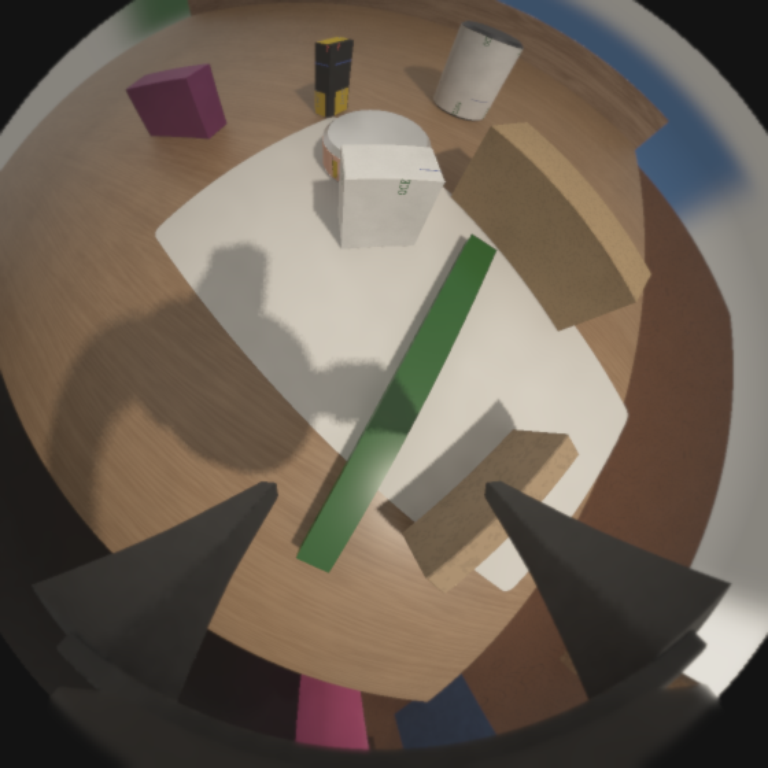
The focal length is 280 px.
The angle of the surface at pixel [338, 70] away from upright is 0°.
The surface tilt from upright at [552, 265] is 0°.
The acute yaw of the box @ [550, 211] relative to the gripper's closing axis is 52°.
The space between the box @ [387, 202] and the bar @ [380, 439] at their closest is 3.1 cm.
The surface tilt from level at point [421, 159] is 0°.
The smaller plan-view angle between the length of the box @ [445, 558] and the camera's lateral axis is 40°.
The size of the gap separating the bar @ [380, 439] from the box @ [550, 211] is 1.4 cm.
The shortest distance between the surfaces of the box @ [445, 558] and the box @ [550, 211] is 9.2 cm.
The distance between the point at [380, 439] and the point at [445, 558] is 7.4 cm.
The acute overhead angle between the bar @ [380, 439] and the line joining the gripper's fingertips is 61°.
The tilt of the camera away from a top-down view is 10°.
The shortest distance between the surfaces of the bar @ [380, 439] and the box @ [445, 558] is 3.2 cm.
